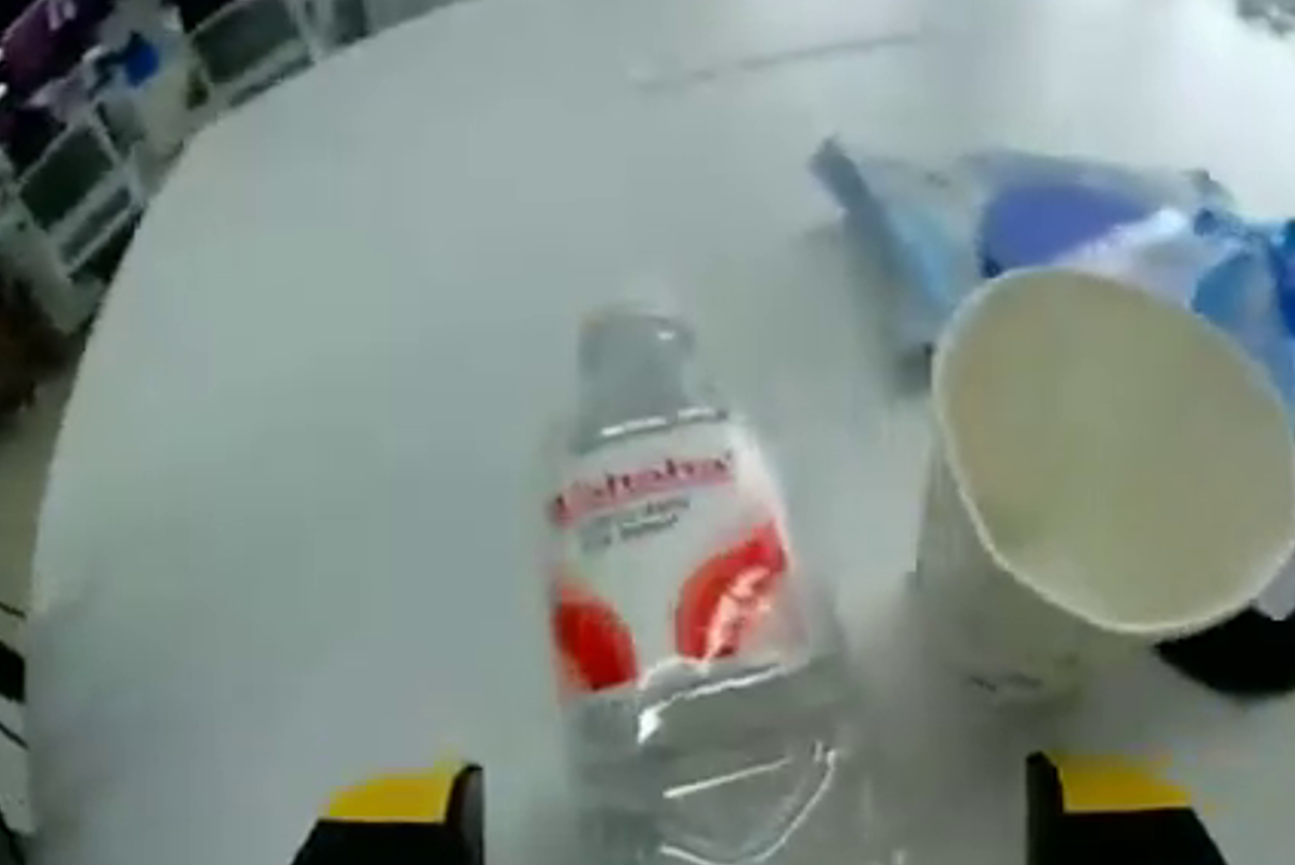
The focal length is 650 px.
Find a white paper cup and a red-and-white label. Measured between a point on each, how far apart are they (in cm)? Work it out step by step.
White paper cup: pixel (1116, 481), depth ≈ 12.7 cm
Red-and-white label: pixel (667, 566), depth ≈ 10.6 cm
Offset across the image ≈ 9.7 cm
Depth offset = 12.7 - 10.6 = 2.1 cm
Straight-line distance = √(offset across the image² + depth offset²) = √(9.7² + 2.1²) = 9.9 cm
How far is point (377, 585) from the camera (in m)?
0.173
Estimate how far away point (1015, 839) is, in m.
0.125
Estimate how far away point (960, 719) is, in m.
0.142
